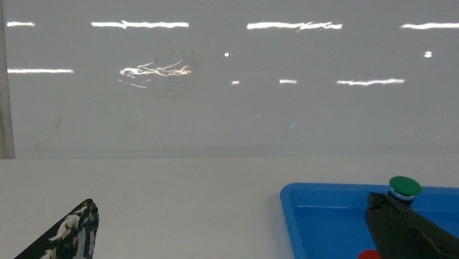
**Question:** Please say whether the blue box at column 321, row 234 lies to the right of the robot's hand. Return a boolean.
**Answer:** True

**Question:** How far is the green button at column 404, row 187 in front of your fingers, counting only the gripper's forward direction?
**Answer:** 0.25 m

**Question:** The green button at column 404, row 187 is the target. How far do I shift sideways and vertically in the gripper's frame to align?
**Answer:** Right by 0.25 m, then down by 0.20 m

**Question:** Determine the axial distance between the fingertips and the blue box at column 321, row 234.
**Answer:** 0.24 m

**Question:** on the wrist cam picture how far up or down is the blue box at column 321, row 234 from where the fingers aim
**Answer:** Down by 0.27 m

